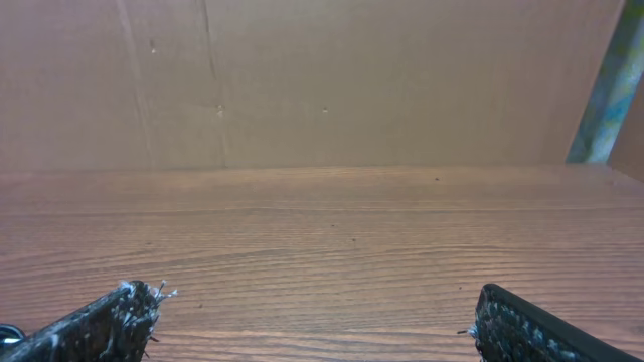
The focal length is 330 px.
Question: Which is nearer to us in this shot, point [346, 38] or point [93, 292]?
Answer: It looks like point [93, 292] is nearer.

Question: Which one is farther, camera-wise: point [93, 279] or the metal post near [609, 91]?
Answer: I think the metal post near [609, 91].

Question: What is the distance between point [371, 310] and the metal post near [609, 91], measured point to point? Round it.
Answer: roughly 0.61m

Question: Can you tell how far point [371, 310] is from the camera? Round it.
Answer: Close to 0.32m.

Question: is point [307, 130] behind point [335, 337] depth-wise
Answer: yes

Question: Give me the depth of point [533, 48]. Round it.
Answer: Its depth is about 0.55m.

